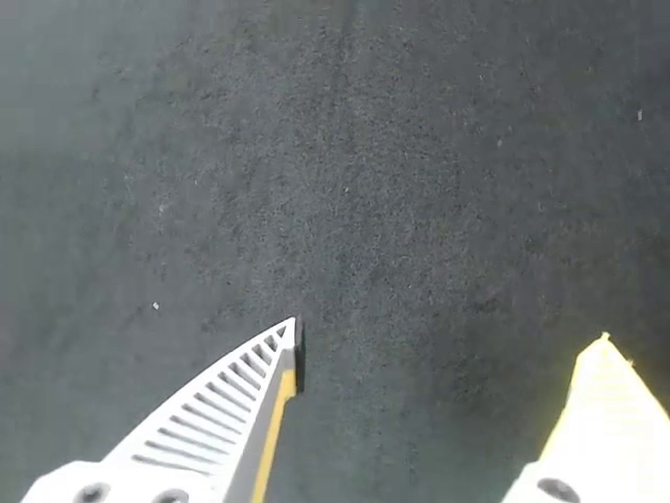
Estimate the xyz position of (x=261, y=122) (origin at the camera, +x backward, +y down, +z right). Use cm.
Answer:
(-24.3, -6.3, -3.2)

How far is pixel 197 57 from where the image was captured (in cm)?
26.4

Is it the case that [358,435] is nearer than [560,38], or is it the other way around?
[358,435]

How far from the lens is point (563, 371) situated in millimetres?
181

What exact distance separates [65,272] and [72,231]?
22 millimetres

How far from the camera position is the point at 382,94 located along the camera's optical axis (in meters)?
0.235

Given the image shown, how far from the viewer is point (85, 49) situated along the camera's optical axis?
28.2 cm

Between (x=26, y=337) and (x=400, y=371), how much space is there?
18.0 cm

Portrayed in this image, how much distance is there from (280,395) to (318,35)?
207 millimetres

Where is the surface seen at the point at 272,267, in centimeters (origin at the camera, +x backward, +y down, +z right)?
(-21.8, 1.0, -2.3)

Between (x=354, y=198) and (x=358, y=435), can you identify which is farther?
(x=354, y=198)

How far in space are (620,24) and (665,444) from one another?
8.22 inches

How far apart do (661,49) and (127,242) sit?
0.876ft

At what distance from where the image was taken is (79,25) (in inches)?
11.39

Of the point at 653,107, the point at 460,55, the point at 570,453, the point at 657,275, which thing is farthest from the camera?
the point at 460,55

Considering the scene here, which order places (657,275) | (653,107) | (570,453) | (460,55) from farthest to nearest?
(460,55) > (653,107) > (657,275) > (570,453)

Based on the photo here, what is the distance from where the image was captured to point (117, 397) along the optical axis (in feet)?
0.703

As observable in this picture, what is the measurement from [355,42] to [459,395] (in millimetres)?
178

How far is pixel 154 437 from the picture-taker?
84 millimetres

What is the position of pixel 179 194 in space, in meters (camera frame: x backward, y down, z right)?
(-0.239, -0.025, -0.072)

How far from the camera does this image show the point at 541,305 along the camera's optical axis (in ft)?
0.622

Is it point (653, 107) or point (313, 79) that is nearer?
point (653, 107)

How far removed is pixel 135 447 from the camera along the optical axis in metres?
0.081
